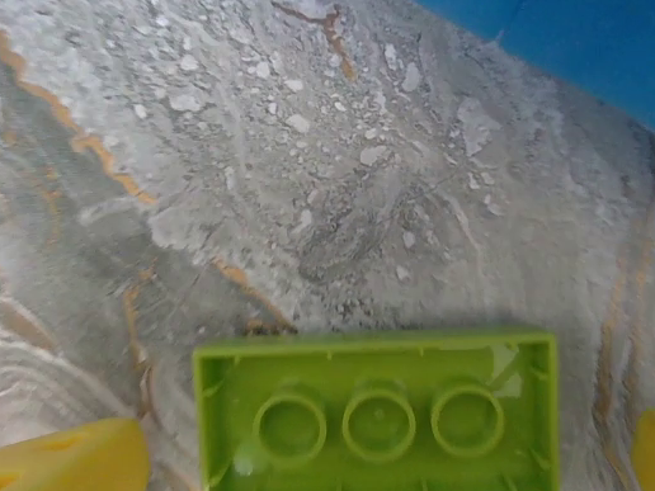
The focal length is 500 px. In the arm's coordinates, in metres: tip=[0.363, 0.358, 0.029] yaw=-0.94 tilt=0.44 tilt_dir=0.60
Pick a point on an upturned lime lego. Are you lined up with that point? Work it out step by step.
Upturned lime lego: at (375, 420)
Spot straight below the gripper: (389, 436)
Offset right in the image ≈ -0.003 m
Offset up in the image ≈ 0.005 m
Image right, in the arm's axes = (cos(yaw), sin(yaw)) = (cos(-0.94), sin(-0.94)) = (0.590, -0.808)
Image up, in the arm's axes = (-sin(yaw), cos(yaw)) = (0.808, 0.590)
Move = offset right × image right + offset up × image up = -0.003 × (0.590, -0.808) + 0.005 × (0.808, 0.590) = (0.002, 0.005) m
New position = tip + move = (0.363, 0.358) + (0.002, 0.005) = (0.365, 0.363) m
Length of the move = √(0.002² + 0.005²) = 0.005 m
Lined up (within 0.02 m)? 0.005 < 0.02, so yes
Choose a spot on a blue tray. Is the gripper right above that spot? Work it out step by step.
Blue tray: at (636, 20)
Spot straight below the gripper: (389, 436)
Offset right in the image ≈ 0.028 m
Offset up in the image ≈ 0.060 m
Image right, in the arm's axes = (cos(yaw), sin(yaw)) = (cos(-0.94), sin(-0.94)) = (0.590, -0.808)
Image up, in the arm's axes = (-sin(yaw), cos(yaw)) = (0.808, 0.590)
Move = offset right × image right + offset up × image up = 0.028 × (0.590, -0.808) + 0.060 × (0.808, 0.590) = (0.065, 0.013) m
New position = tip + move = (0.363, 0.358) + (0.065, 0.013) = (0.428, 0.371) m
Length of the move = √(0.065² + 0.013²) = 0.066 m
Lined up (within 0.02 m)? 0.066 ≥ 0.02, so no
